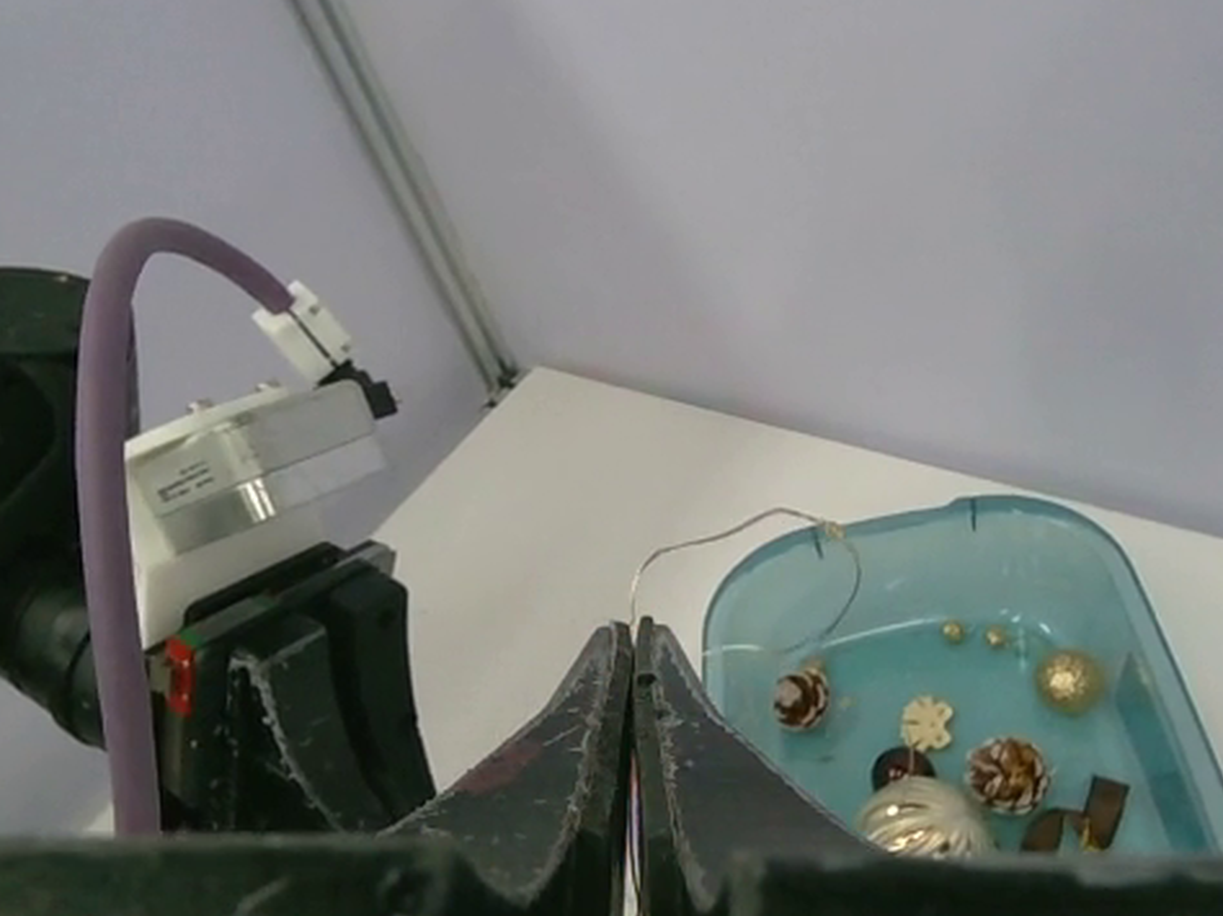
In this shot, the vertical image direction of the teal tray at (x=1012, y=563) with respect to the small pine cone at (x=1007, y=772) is up.
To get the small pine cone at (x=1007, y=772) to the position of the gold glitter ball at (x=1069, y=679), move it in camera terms 4.8cm right, 4.5cm up and 3.5cm forward.
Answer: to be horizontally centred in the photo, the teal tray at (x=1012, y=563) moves left.
